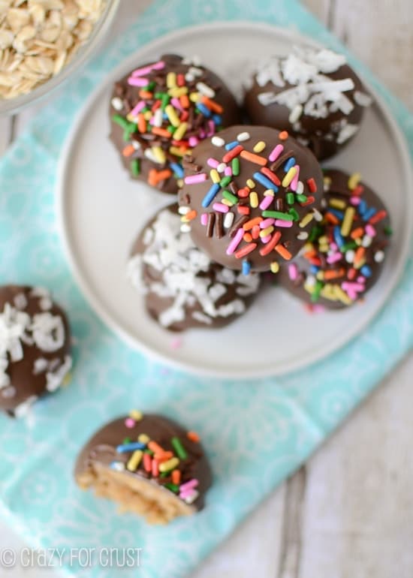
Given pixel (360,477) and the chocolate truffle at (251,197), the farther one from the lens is pixel (360,477).
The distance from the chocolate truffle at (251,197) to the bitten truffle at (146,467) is 84 mm.
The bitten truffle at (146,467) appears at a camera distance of 285 mm.
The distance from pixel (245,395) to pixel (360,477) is 43 mm.
